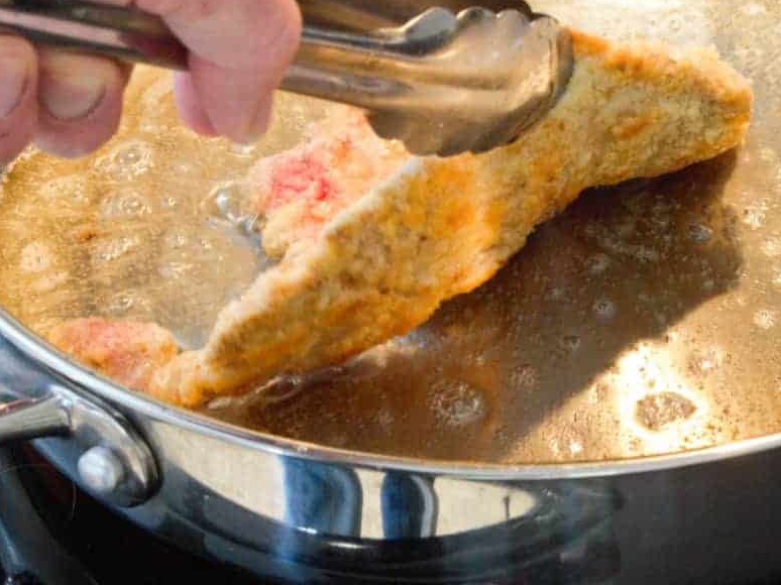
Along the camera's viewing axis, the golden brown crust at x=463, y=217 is 0.503 meters out.
